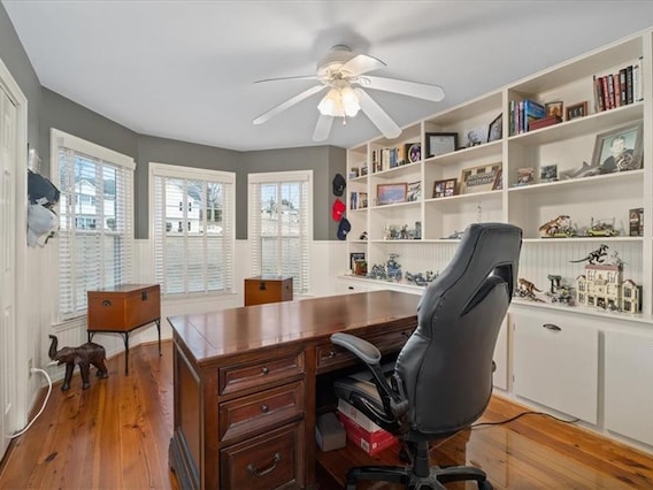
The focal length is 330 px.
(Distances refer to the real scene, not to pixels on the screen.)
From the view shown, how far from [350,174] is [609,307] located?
10.0 ft

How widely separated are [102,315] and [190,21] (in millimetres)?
2527

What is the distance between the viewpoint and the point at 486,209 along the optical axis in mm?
3101

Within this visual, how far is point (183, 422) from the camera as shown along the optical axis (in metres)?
1.56

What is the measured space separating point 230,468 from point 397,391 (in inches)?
26.8

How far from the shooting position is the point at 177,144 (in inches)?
160

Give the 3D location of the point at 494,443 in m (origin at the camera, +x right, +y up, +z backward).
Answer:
(1.03, -1.21, -2.02)

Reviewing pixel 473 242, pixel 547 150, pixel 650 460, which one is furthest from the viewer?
pixel 547 150

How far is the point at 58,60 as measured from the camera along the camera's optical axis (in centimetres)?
230

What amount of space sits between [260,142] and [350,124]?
1.23 m

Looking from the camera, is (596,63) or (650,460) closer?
(650,460)

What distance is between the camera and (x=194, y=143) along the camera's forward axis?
13.6 ft

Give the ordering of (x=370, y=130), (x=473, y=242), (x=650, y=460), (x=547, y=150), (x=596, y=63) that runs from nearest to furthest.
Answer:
1. (x=473, y=242)
2. (x=650, y=460)
3. (x=596, y=63)
4. (x=547, y=150)
5. (x=370, y=130)

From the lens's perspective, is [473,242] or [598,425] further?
[598,425]

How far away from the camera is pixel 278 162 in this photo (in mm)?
4435

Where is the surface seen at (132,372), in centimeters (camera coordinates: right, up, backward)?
(-179, -117, -304)

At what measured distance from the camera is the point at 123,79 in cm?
257

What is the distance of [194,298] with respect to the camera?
4.16 m

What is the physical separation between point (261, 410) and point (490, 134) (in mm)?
2787

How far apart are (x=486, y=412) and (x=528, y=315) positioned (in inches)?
30.1

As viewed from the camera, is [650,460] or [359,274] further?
[359,274]

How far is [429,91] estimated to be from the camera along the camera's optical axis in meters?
1.89

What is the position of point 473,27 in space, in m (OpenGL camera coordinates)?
(0.87, 1.29, -1.95)
